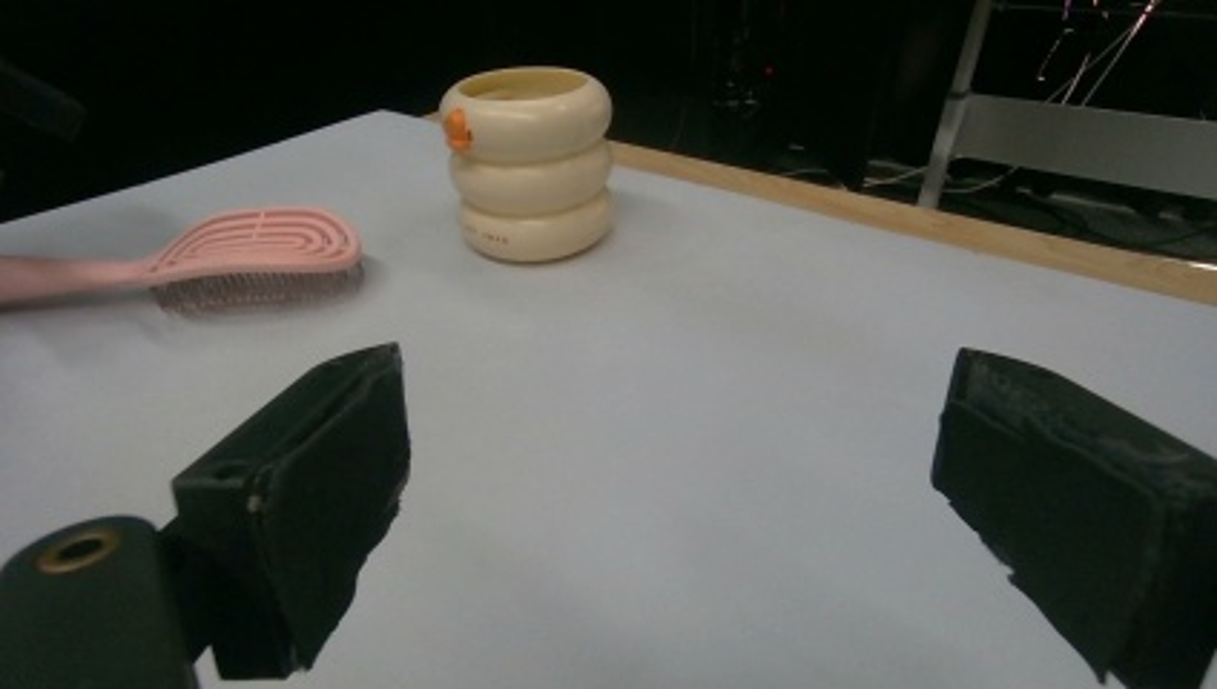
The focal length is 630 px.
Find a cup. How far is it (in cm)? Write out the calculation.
Location: (529, 165)
Endpoints: (452, 165), (609, 165)
Size in pixels = 609 - 452 = 157 px
Physical size ≈ 9.4 cm
Distance = focal length · physical size / size in pixels = 630 · 9.4 / 157 = 37.7 cm
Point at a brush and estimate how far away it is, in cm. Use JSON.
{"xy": [245, 251], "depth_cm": 35.0}
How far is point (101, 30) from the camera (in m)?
0.985
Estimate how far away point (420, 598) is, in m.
0.211
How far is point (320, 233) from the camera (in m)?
0.371
